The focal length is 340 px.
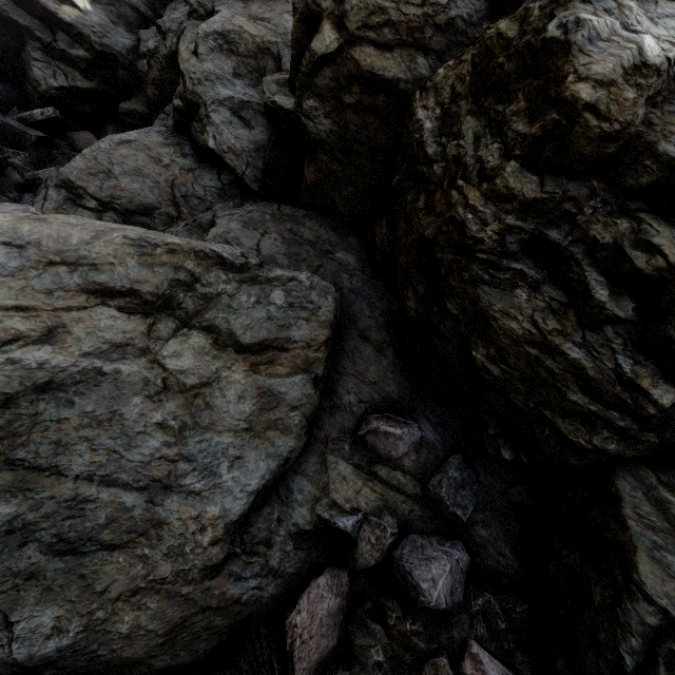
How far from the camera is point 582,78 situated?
2.18m

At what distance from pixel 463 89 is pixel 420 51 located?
1.29 m

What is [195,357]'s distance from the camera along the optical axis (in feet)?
9.54

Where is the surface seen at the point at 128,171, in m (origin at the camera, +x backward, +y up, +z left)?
(-5.89, 2.90, 3.65)

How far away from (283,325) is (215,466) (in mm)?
1426

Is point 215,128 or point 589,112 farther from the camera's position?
point 215,128

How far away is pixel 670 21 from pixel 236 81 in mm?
6220

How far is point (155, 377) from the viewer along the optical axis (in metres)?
2.69

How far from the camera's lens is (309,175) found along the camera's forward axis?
4.77m

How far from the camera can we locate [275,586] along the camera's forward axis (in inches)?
120

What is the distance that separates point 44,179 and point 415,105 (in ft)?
21.0

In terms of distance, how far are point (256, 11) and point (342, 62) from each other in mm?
4494

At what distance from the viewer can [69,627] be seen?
2.47 m

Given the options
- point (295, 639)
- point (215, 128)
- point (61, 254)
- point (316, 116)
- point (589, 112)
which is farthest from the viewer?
point (215, 128)

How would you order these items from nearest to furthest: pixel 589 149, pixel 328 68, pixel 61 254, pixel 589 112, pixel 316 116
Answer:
pixel 589 112 < pixel 589 149 < pixel 61 254 < pixel 328 68 < pixel 316 116

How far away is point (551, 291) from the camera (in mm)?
2809

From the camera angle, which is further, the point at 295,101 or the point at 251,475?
the point at 295,101

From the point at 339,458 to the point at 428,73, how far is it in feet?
14.9

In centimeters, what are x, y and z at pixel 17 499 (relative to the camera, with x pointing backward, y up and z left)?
(-240, -115, 228)

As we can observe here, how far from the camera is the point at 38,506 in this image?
245 cm

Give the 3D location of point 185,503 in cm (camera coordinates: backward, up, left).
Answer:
(-275, -135, 124)

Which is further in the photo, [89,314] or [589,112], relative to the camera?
[89,314]

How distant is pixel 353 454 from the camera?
357cm
